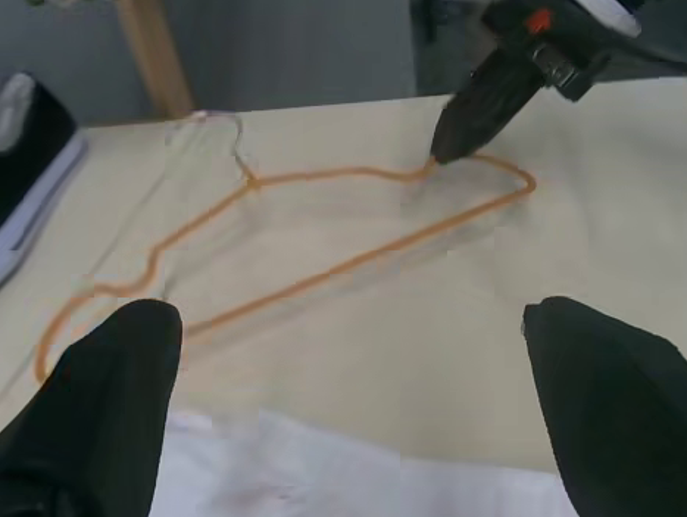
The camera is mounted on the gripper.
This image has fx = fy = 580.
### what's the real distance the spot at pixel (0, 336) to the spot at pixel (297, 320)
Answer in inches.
7.3 inches.

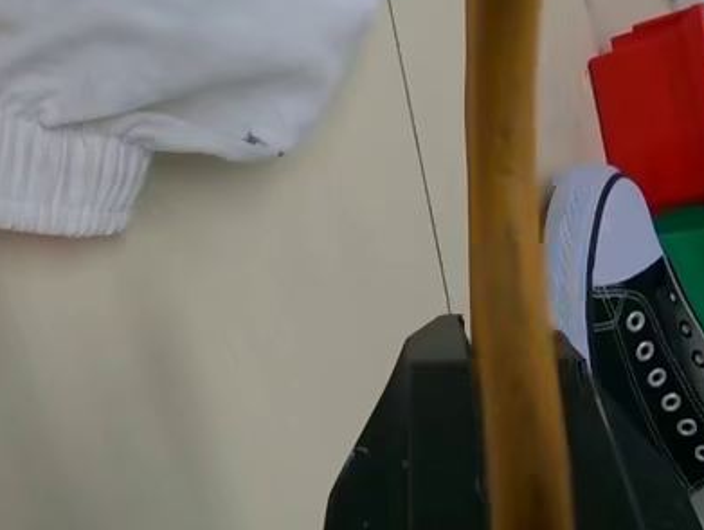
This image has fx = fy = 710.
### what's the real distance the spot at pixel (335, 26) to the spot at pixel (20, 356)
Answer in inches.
5.4 inches.

